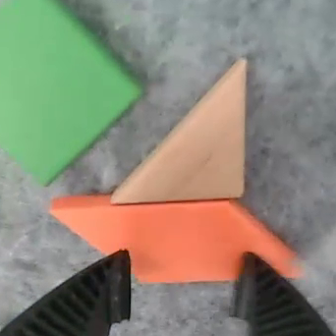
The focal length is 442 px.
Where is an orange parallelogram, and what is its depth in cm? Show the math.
Location: (175, 231)
Endpoints: (82, 237), (285, 244)
Apparent size = sqrt((285 - 82)^2 + (244 - 237)^2) = 203 px
Real size ≈ 6.1 cm
Depth = focal length * real size / apparent size = 442 * 6.1 / 203 = 13.3 cm
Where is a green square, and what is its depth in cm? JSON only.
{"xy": [38, 77], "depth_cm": 11.2}
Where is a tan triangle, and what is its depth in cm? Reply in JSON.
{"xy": [194, 161], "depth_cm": 12.1}
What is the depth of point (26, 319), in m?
0.097
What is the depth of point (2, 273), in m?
0.144
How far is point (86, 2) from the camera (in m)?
0.113
